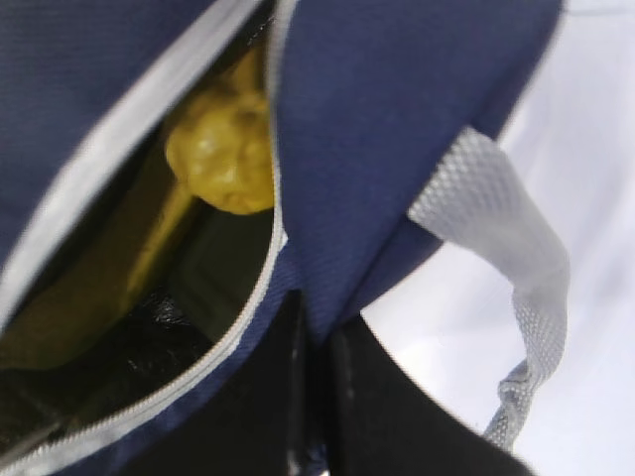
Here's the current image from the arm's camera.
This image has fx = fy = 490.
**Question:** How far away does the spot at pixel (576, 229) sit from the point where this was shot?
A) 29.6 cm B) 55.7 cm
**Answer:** A)

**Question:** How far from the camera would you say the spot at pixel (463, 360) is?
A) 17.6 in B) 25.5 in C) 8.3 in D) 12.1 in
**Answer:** D)

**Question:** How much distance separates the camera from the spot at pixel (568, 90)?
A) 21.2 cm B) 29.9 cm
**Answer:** B)

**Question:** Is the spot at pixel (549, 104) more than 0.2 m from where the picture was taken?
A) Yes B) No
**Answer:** A)

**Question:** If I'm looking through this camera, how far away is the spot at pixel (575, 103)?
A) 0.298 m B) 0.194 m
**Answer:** A)

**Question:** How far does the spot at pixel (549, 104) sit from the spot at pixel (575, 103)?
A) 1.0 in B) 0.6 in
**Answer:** B)

